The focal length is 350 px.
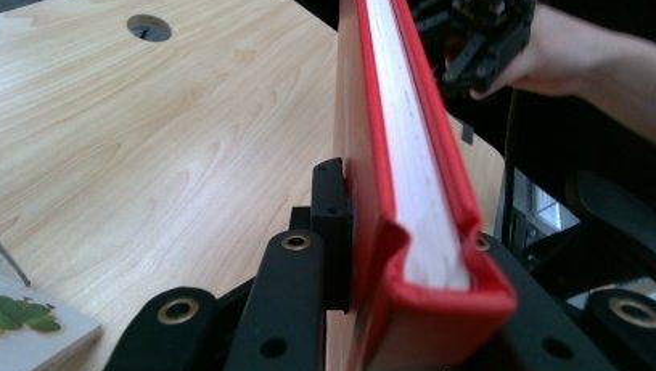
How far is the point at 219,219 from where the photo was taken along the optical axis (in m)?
0.332

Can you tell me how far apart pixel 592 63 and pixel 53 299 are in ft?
1.547

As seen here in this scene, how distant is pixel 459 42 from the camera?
0.289 meters

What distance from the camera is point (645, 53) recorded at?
1.012 ft

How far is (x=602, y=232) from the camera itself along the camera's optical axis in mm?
372

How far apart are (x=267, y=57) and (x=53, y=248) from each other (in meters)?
0.339

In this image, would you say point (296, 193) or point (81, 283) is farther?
point (296, 193)

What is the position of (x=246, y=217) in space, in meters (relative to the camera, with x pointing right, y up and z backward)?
(-0.080, -0.031, -0.344)

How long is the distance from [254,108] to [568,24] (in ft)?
1.068

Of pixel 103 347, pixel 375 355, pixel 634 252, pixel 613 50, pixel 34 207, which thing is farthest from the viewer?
pixel 634 252

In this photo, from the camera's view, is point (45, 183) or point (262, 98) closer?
point (45, 183)

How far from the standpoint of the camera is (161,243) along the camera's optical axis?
29.9 centimetres

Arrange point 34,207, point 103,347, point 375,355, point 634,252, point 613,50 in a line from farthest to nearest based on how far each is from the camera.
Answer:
point 634,252
point 613,50
point 34,207
point 103,347
point 375,355

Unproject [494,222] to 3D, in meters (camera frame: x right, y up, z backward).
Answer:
(0.237, -0.053, -0.497)

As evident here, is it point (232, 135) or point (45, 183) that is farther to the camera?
point (232, 135)

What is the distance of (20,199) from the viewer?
0.893 ft

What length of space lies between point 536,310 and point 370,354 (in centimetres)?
3.0

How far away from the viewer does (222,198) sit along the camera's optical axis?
13.56 inches

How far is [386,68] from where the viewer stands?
3.10 inches

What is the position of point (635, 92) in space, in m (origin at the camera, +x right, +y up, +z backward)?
(0.287, 0.087, -0.322)

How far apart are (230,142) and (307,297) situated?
0.344m

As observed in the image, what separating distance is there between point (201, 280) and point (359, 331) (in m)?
0.258

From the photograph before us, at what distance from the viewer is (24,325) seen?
7.80 inches
